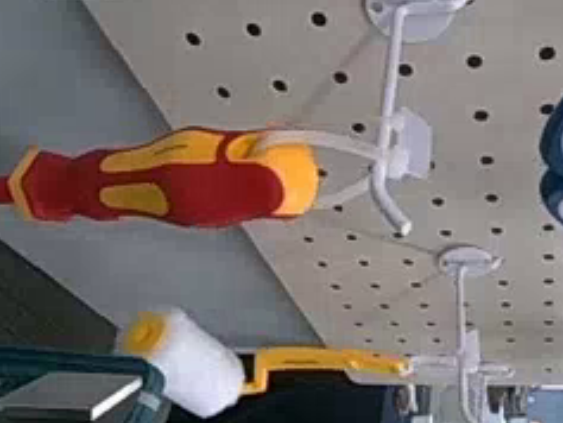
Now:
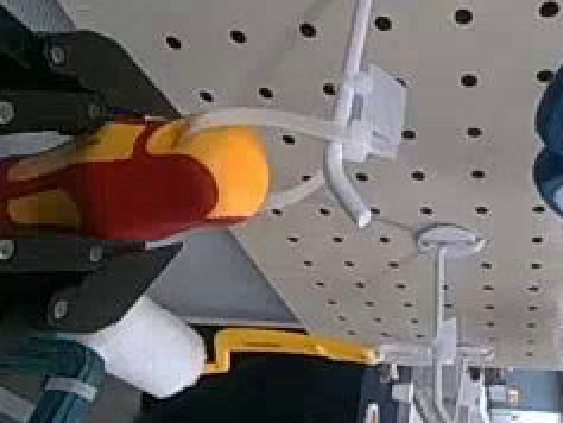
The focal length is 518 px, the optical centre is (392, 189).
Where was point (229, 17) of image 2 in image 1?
[272, 70]
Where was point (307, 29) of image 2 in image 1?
[340, 77]
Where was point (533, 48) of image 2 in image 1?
[535, 86]
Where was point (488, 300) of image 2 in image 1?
[506, 317]
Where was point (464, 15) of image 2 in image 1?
[475, 60]
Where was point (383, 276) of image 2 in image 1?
[406, 297]
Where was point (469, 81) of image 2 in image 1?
[481, 116]
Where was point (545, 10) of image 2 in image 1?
[543, 54]
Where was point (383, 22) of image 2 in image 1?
[405, 69]
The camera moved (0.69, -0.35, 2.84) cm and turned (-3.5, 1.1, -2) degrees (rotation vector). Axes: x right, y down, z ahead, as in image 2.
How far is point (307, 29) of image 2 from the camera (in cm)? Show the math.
Same point in image 1: (340, 77)
Lens distortion: small
Corrected for the turn = (340, 77) rotated by (3.5, -1.1, 2) degrees = (334, 41)
Parallax in x = 334 - 307 = 27 px
Pixels from centre = 334 - 392 = -58 px
Depth = (focal length × move right - pixels from centre × move ahead) / parallax = (518 × 0.69 - (-58) × 2.84) / 27 = (357.42 - (-164.72)) / 27 = 522.14 / 27 = 19.3 cm
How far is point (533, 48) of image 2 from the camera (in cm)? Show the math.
Same point in image 1: (535, 86)
Lens distortion: small
Corrected for the turn = (535, 86) rotated by (3.5, -1.1, 2) degrees = (530, 58)
Parallax in y = 58 - 48 = 10 px
Pixels from centre = 58 - 189 = -131 px
Depth = (focal length × move down - pixels from centre × move ahead) / parallax = (518 × (-0.35) - (-131) × 2.84) / 10 = (-181.3 - (-372.04)) / 10 = 190.74 / 10 = 19.1 cm
